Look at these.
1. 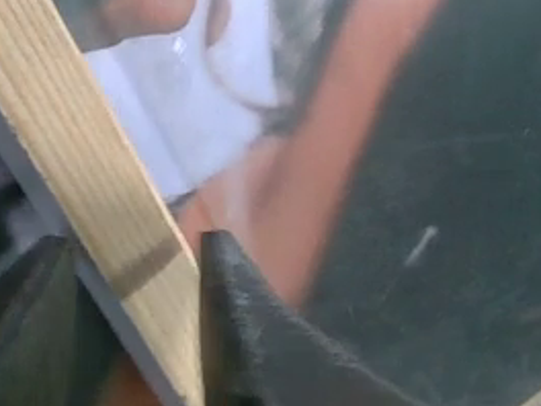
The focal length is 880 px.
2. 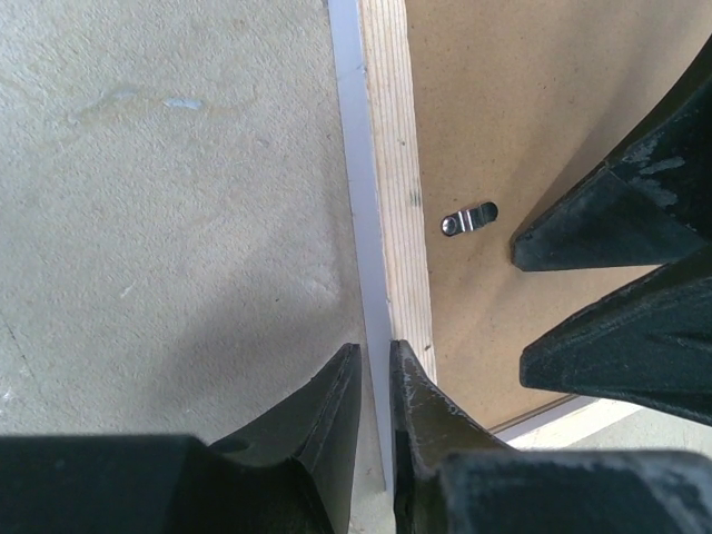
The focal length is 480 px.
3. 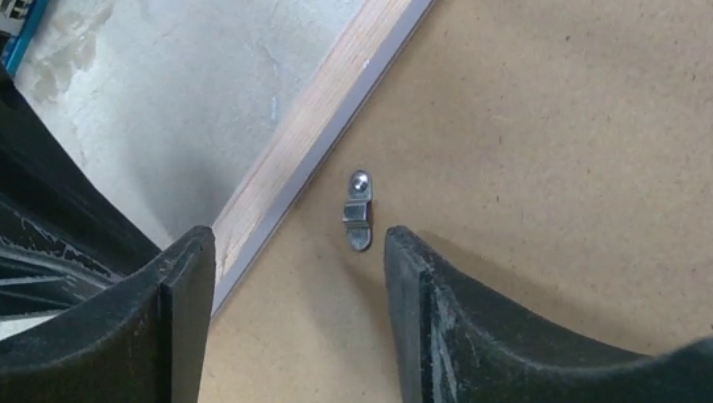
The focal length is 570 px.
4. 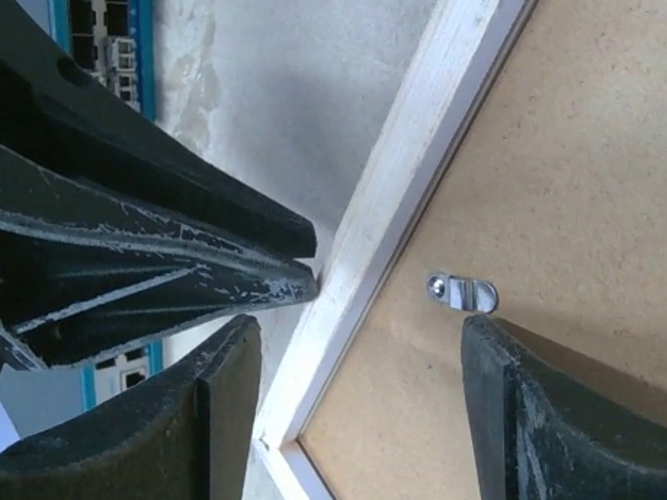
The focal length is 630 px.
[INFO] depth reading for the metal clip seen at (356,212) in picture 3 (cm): 16.4
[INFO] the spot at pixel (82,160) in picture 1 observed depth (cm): 15.7
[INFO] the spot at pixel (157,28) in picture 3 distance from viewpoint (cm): 23.6
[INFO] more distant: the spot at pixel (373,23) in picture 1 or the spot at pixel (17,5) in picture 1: spot at pixel (373,23) in picture 1
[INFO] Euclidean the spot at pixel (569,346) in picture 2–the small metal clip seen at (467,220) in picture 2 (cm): 6.6
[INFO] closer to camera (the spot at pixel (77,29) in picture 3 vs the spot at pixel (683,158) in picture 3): spot at pixel (683,158) in picture 3
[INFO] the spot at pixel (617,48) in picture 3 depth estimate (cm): 13.5
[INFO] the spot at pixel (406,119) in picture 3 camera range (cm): 16.0
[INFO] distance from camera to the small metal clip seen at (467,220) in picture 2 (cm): 16.7
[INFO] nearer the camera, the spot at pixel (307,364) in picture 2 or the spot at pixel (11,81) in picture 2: spot at pixel (11,81) in picture 2
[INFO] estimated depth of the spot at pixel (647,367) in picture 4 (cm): 11.9
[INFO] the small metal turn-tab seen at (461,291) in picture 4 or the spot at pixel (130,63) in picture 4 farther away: spot at pixel (130,63) in picture 4
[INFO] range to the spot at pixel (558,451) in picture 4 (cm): 7.4
